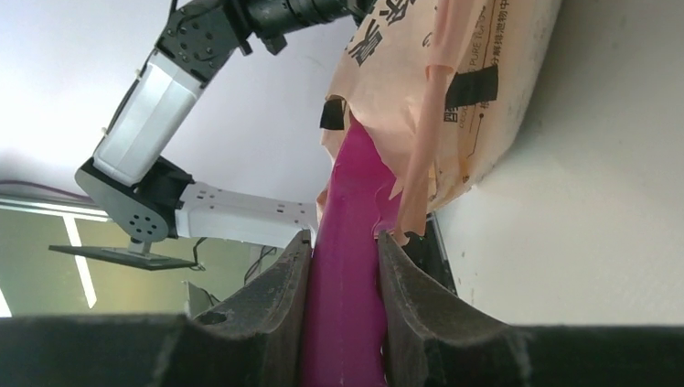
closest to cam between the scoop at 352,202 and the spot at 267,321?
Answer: spot at 267,321
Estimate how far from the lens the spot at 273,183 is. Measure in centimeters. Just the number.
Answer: 87.9
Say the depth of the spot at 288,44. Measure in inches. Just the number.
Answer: 27.8
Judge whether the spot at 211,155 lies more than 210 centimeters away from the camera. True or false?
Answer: false
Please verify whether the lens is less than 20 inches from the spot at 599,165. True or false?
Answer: true
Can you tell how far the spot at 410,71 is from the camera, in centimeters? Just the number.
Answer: 18.1
